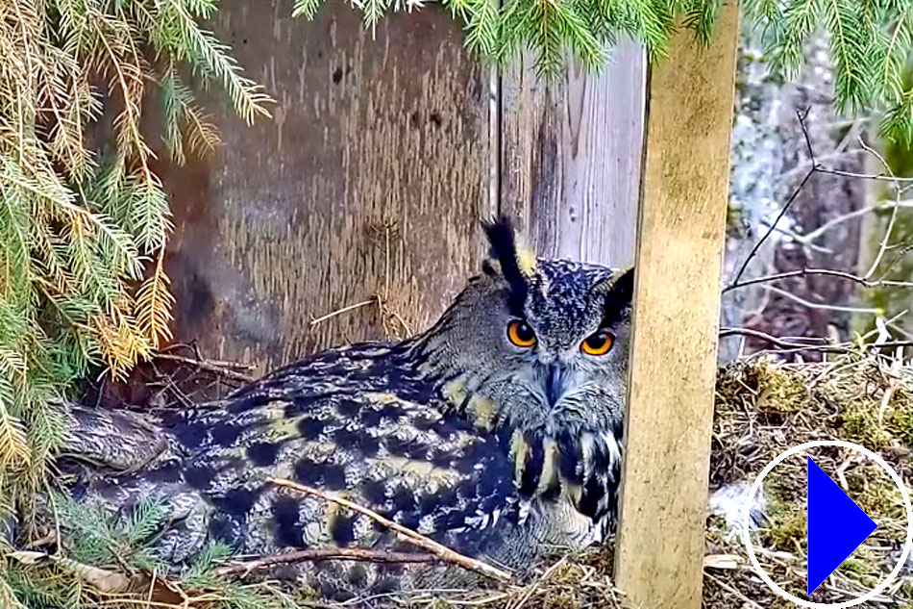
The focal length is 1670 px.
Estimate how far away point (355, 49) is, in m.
1.93
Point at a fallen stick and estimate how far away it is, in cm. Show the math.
Pixel: (403, 533)
Edge pixels: (270, 477), (510, 579)
Apparent size = √((510 − 270)² + (579 − 477)²) = 261 px
True size ≈ 26.0 cm
Depth = focal length × true size ÷ apparent size = 1670 × 26.0 ÷ 261 = 166.4 cm
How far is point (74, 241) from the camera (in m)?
1.51
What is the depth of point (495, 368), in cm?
176.8
